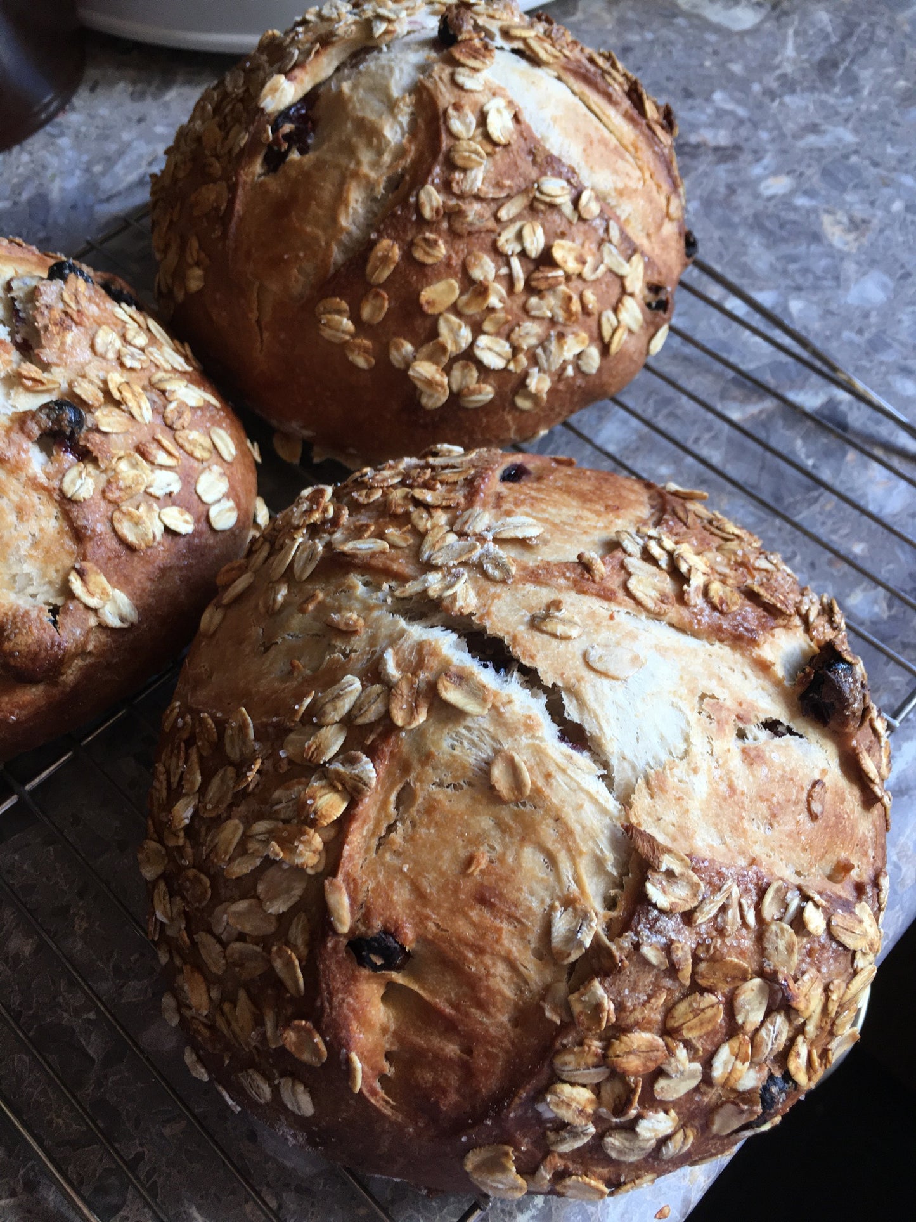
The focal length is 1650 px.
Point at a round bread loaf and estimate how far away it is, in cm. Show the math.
Pixel: (519, 826)
Edges: (214, 606), (831, 1058)
Apparent size = √((831 − 214)² + (1058 − 606)²) = 765 px
True size ≈ 17.0 cm
Depth = focal length × true size ÷ apparent size = 1650 × 17.0 ÷ 765 = 36.7 cm
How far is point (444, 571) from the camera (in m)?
0.381
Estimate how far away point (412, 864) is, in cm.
35.6
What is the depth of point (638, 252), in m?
0.472
